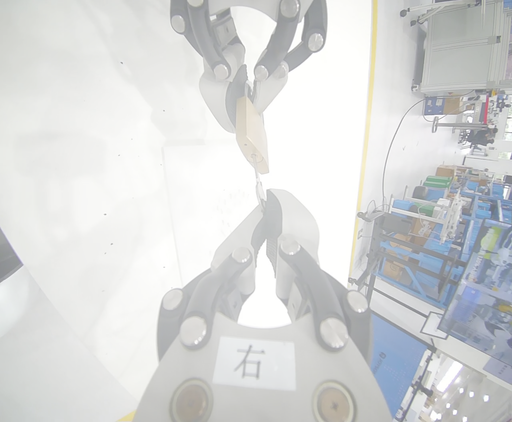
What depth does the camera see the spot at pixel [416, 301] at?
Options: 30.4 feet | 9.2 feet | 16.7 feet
9.2 feet
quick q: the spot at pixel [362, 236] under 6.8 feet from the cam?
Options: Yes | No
No
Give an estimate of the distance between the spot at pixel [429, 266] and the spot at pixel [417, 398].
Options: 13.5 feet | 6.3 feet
6.3 feet
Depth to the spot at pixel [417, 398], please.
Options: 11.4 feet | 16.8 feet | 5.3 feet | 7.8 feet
7.8 feet
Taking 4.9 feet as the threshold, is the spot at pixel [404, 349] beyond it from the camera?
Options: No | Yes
Yes
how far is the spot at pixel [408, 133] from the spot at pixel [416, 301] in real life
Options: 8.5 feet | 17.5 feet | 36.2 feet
8.5 feet
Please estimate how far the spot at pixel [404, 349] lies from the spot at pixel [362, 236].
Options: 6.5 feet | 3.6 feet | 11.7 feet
6.5 feet
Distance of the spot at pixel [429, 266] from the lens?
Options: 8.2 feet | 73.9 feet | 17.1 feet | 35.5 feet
8.2 feet
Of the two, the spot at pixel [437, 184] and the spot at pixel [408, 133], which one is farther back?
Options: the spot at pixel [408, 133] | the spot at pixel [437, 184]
the spot at pixel [437, 184]
